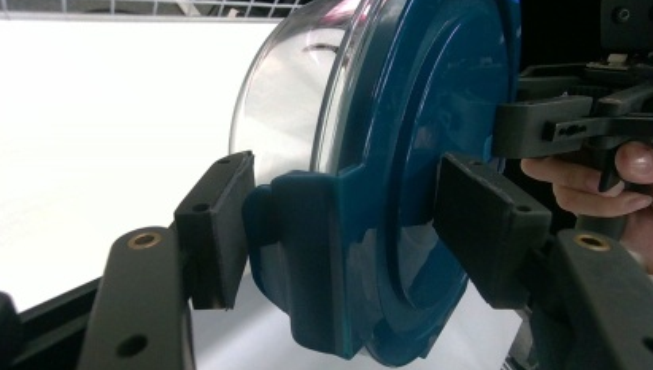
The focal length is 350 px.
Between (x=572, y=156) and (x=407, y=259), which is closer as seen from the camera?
(x=407, y=259)

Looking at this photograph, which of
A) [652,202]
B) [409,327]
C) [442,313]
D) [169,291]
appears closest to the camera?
[169,291]

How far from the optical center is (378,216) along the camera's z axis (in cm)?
9.3

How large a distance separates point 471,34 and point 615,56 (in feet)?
0.502

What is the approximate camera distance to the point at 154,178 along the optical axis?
36.7 centimetres

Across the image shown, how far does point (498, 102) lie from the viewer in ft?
0.501

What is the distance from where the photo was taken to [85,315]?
0.066 m

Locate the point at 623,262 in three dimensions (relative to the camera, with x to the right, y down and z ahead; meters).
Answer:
(0.056, 0.015, 0.065)

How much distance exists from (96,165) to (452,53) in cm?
36.2

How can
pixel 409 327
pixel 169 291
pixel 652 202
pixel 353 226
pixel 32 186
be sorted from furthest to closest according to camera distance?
pixel 32 186
pixel 652 202
pixel 409 327
pixel 353 226
pixel 169 291

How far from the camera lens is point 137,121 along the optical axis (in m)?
0.396

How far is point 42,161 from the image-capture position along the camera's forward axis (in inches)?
12.66

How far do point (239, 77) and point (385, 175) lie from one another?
0.486 meters

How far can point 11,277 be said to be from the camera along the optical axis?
0.265 m

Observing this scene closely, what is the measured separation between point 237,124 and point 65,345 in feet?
0.329

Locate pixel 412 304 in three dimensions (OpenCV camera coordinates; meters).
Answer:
(0.029, 0.041, 0.117)

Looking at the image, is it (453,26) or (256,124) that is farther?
(256,124)

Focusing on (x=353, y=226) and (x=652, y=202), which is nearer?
(x=353, y=226)

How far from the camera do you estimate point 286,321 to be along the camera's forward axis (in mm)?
368

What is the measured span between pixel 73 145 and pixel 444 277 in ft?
1.226

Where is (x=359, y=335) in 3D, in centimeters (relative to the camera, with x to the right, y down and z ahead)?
(0.9, 4.2, 9.6)

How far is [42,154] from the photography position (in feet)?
1.067

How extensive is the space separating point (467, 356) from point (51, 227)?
0.499 metres
